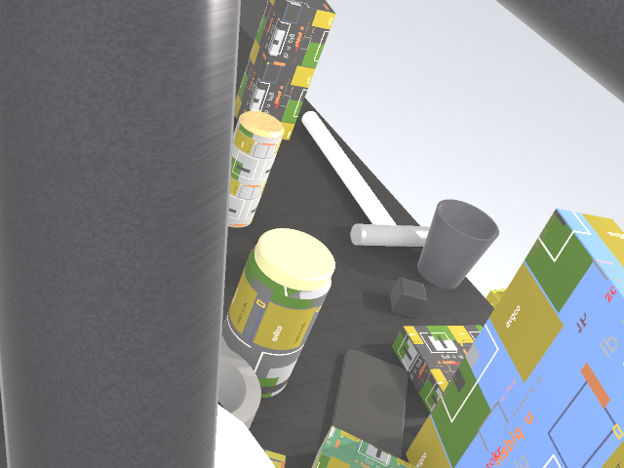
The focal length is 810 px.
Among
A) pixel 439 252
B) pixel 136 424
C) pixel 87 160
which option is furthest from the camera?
pixel 439 252

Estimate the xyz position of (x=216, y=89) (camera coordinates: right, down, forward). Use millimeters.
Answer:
(-29, -45, 248)

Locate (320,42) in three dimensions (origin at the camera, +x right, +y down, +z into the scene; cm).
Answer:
(1.1, -26.0, 109.4)

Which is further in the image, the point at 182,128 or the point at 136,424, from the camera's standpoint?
the point at 136,424

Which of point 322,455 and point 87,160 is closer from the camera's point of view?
point 87,160

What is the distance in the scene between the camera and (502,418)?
623 millimetres

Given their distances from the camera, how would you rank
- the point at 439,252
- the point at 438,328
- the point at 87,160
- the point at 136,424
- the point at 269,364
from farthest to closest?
1. the point at 439,252
2. the point at 438,328
3. the point at 269,364
4. the point at 136,424
5. the point at 87,160

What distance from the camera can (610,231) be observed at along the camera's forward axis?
59.8 centimetres

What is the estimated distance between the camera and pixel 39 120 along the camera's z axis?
230 mm

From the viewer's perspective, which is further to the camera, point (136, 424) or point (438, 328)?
point (438, 328)

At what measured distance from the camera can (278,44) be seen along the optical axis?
107.6cm

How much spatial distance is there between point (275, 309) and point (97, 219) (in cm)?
44.2

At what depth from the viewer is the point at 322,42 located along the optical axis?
1095 mm

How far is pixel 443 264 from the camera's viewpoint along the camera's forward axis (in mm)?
979

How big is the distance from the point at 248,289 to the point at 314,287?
0.190 feet

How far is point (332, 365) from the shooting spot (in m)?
0.818

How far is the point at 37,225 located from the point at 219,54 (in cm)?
7.6

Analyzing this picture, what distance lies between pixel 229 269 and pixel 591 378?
1.474 feet

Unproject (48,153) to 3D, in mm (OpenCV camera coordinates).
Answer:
(-77, -23, 234)

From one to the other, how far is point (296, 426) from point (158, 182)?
52.8 centimetres

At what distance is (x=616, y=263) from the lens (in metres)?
0.559

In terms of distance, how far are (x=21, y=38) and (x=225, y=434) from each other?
0.688 ft

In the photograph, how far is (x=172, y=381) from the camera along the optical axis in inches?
11.06
